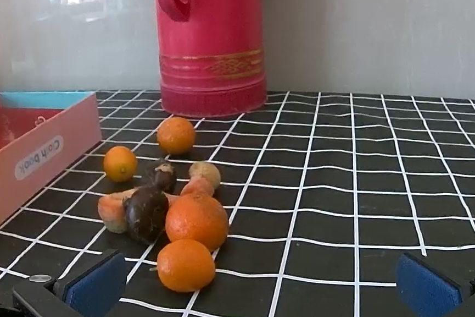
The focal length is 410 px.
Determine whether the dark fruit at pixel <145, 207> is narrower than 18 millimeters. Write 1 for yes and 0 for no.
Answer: 0
